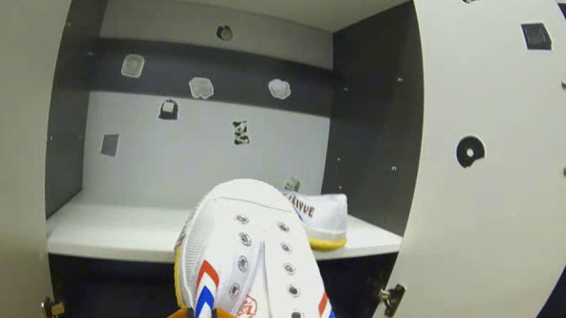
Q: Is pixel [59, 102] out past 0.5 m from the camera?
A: No
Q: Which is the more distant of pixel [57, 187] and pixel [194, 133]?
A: pixel [194, 133]
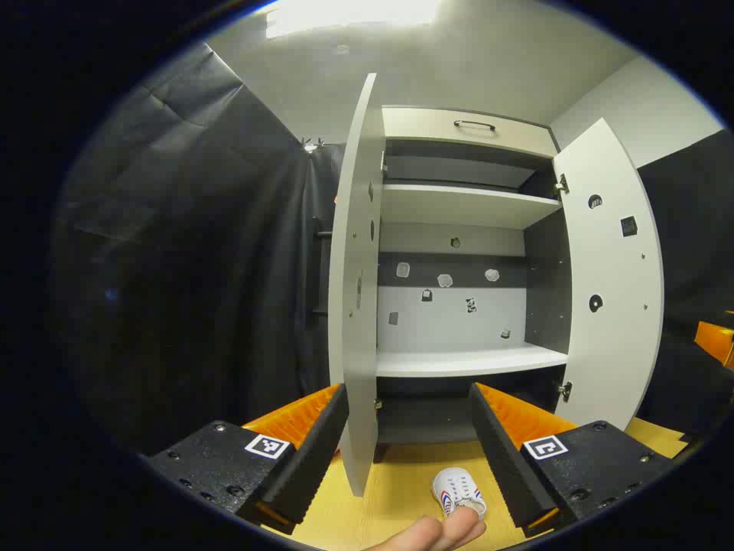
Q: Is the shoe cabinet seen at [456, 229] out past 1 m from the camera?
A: No
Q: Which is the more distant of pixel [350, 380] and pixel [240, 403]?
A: pixel [240, 403]
